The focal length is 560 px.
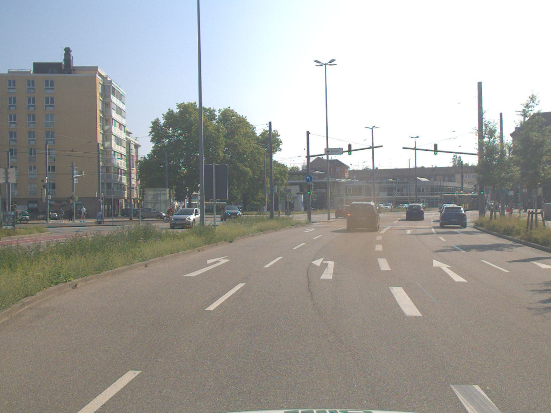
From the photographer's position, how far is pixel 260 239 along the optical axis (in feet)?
81.8

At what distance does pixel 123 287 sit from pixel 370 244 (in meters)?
13.5

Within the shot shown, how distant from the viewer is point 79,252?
12438 millimetres

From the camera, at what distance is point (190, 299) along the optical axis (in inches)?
358

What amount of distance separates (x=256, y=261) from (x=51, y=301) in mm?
7091

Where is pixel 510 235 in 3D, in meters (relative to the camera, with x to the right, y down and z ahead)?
(11.09, 1.31, 25.79)

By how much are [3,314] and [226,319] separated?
112 inches

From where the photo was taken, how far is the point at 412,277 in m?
12.0

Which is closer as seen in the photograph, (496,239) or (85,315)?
(85,315)

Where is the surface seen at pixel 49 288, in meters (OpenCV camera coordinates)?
(-3.79, 1.32, 9.50)

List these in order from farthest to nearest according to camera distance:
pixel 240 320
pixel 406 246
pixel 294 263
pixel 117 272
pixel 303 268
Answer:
pixel 406 246 > pixel 294 263 > pixel 303 268 > pixel 117 272 > pixel 240 320

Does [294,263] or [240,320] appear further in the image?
[294,263]

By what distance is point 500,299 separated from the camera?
9265 mm

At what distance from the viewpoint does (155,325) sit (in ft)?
23.6

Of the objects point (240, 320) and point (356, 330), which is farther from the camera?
point (240, 320)

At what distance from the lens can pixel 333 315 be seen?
7.86 meters

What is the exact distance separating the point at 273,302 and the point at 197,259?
7.33 m

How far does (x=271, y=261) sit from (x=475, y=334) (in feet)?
29.6

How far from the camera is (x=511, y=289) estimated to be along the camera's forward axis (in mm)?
10358

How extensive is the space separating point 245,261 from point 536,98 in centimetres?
1684

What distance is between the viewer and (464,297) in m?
9.35

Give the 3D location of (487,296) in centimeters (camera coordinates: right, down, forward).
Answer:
(367, 149, 950)

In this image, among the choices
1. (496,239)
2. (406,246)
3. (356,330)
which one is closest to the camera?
(356,330)
